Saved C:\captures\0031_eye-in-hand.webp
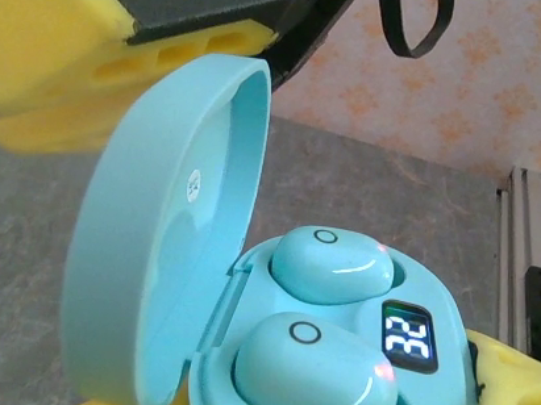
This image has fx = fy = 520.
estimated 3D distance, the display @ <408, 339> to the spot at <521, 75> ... 26.6 in
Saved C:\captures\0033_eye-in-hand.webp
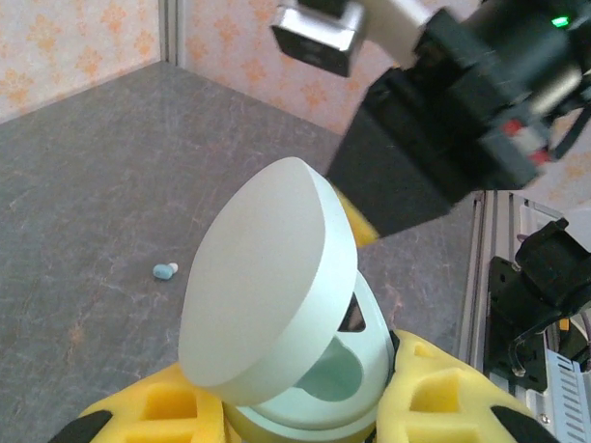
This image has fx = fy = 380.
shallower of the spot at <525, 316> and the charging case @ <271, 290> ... The charging case @ <271, 290>
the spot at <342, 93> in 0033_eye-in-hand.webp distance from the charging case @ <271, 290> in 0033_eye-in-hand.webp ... 29.3 in
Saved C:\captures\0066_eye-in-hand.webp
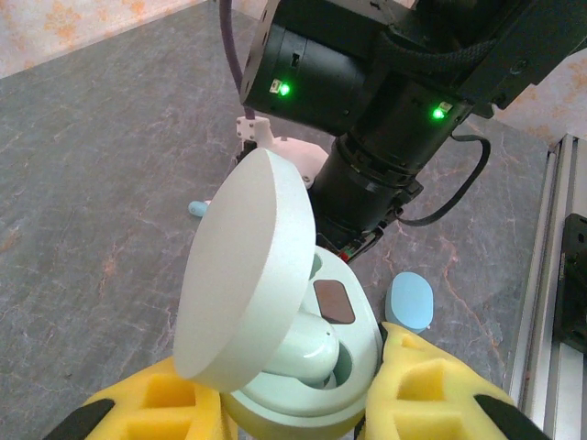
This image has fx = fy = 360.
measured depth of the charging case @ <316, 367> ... 2.8 in
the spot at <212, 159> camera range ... 17.6 in
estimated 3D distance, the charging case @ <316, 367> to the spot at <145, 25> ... 29.0 in
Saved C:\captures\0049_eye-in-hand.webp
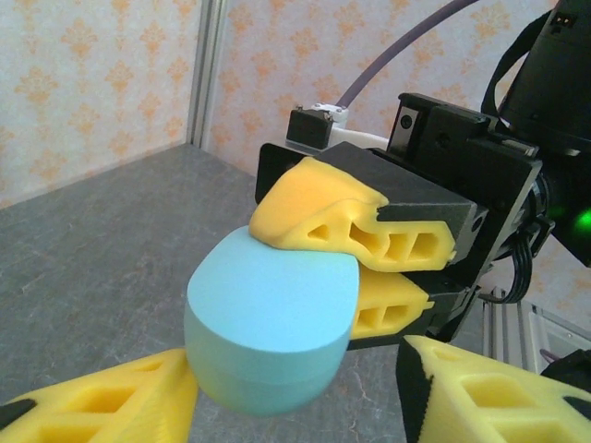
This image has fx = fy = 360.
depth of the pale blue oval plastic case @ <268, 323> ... 3.0 in
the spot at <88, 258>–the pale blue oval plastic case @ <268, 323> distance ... 19.6 in
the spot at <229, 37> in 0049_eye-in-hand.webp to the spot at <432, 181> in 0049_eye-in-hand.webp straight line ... 28.2 in
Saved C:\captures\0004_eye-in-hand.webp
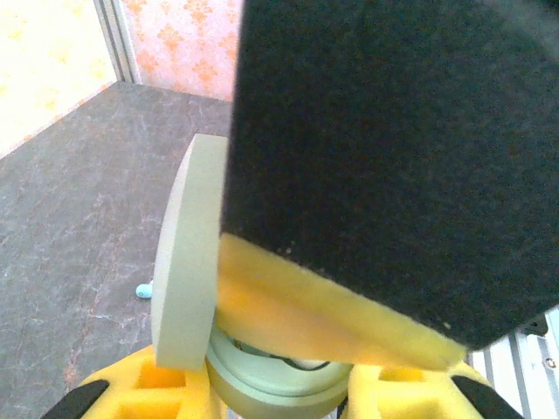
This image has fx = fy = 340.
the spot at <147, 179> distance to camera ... 21.2 in
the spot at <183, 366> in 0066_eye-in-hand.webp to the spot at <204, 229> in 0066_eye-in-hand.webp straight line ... 1.4 in
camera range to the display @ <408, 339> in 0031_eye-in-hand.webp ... 3.0 in
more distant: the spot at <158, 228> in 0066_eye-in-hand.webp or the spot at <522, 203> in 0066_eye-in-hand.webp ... The spot at <522, 203> in 0066_eye-in-hand.webp
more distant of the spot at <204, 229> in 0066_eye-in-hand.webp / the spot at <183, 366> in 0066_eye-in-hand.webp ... The spot at <204, 229> in 0066_eye-in-hand.webp
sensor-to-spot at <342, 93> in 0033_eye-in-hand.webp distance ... 29.5 in
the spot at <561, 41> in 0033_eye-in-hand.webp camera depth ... 5.7 in
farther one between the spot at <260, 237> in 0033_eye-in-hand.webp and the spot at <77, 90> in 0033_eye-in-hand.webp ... The spot at <77, 90> in 0033_eye-in-hand.webp
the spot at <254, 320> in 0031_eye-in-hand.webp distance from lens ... 3.0 in
